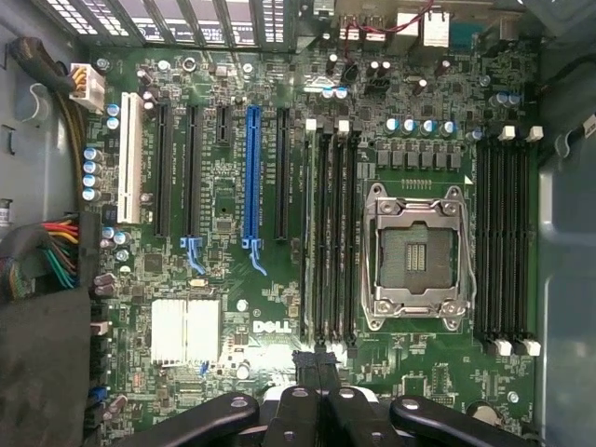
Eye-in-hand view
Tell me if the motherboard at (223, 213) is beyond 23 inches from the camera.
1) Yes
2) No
2)
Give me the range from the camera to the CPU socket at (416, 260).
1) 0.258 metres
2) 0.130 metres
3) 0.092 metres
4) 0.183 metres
1)
